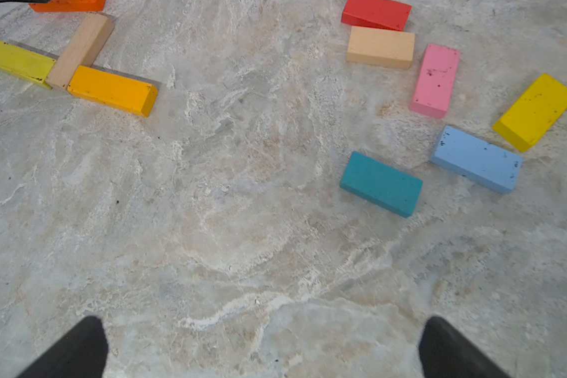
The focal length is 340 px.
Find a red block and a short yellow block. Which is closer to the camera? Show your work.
Red block: pixel (369, 11), depth ~ 33.5 cm
Short yellow block: pixel (545, 100), depth ~ 28.1 cm
Compare the depths: 28.1 < 33.5
Answer: short yellow block
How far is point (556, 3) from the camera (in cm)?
32.7
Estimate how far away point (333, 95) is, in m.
0.323
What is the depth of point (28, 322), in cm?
28.6
